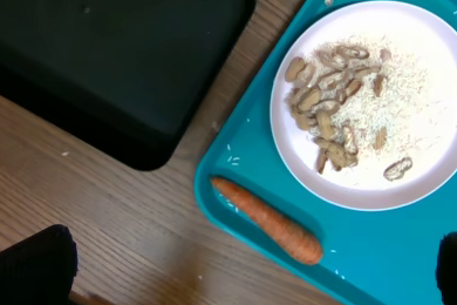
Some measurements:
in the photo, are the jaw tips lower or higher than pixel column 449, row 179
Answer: Lower.
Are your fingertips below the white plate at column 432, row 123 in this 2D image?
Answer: Yes.
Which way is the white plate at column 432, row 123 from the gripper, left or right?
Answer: Right.
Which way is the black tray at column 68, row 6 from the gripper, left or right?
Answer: Left.
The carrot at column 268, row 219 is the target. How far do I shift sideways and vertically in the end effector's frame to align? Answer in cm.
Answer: 1.0cm to the right, 17.1cm down.
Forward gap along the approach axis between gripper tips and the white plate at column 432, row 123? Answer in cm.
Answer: 23.8cm.
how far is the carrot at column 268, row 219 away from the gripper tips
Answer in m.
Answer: 0.263m.
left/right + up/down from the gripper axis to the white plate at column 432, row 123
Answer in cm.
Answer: 16.0cm to the right, 9.0cm down.
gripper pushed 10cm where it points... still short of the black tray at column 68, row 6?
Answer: Yes.
